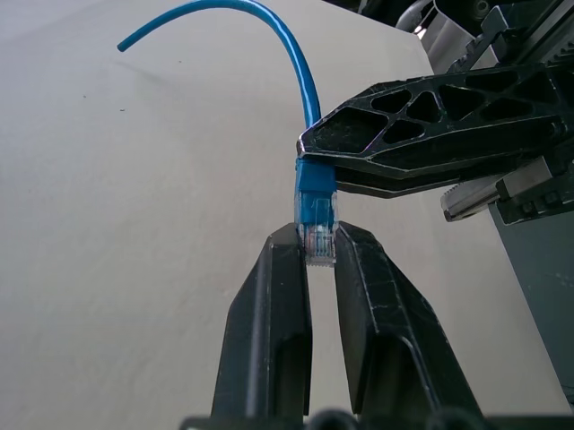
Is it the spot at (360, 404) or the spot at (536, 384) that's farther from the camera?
the spot at (536, 384)
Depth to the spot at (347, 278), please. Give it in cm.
around 7.7 centimeters
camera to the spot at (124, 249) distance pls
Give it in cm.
around 14.7 centimeters
